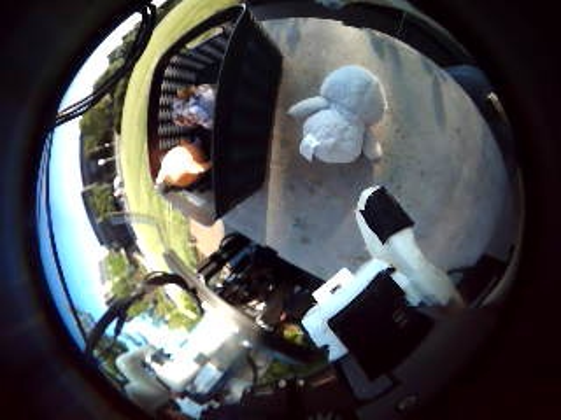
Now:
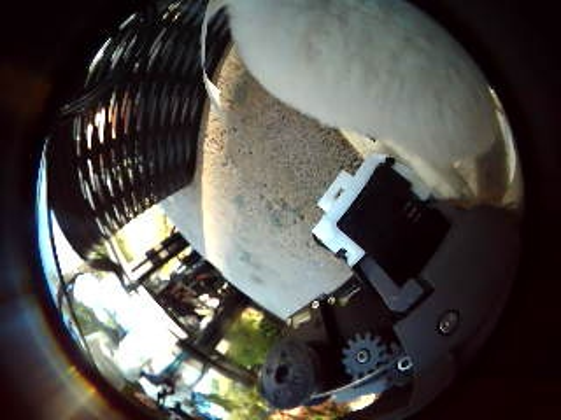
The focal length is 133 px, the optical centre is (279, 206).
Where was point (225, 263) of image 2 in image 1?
[282, 239]
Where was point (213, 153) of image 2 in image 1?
[276, 169]
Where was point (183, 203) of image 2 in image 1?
[251, 205]
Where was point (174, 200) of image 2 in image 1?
[242, 206]
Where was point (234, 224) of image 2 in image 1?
[289, 203]
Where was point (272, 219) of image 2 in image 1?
[309, 192]
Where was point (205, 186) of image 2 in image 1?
[271, 187]
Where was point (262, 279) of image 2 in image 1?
[308, 237]
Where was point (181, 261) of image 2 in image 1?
[231, 271]
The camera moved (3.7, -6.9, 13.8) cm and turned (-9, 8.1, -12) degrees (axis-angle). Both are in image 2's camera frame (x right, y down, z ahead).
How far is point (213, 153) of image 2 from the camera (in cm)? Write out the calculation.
Match in image 1: (276, 169)
Lens distortion: too large to triangulate
Estimated depth ≈ 10.7 cm
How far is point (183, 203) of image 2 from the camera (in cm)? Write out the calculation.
Match in image 1: (251, 205)
Lens distortion: too large to triangulate
Estimated depth ≈ 17.5 cm
